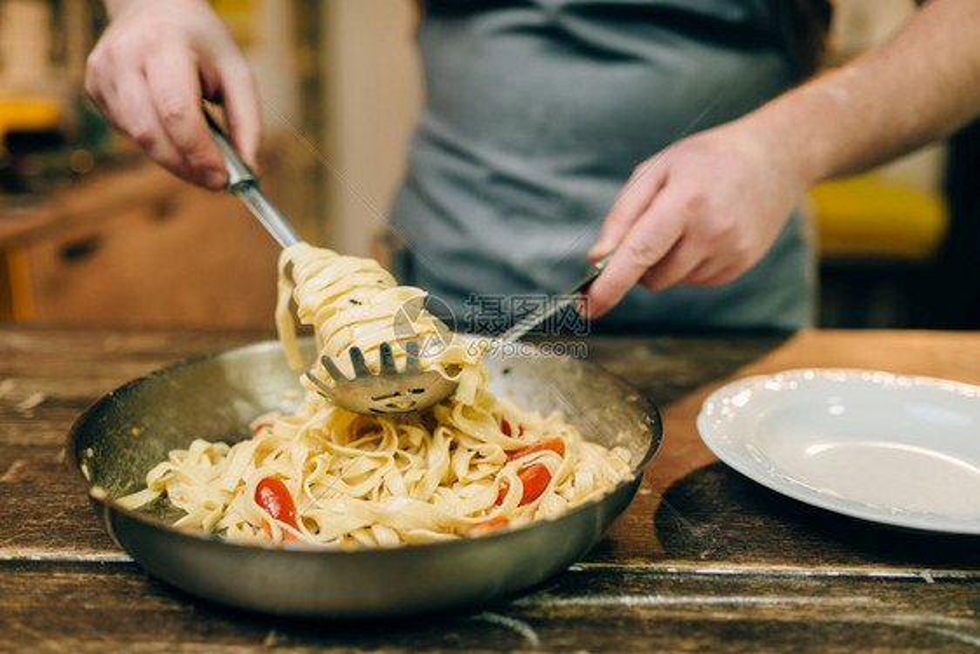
<question>Camera distance of the metal pasta server at column 389, row 375?
[a] 64.6 cm
[b] 24.1 cm
[c] 39.5 cm</question>
<answer>[a] 64.6 cm</answer>
<question>Report the point-to-point distance between the metal pasta server at column 389, row 375 and the metal frying pan at column 340, row 572.
[a] 10.0 cm
[b] 7.0 cm
[c] 14.1 cm</question>
<answer>[c] 14.1 cm</answer>
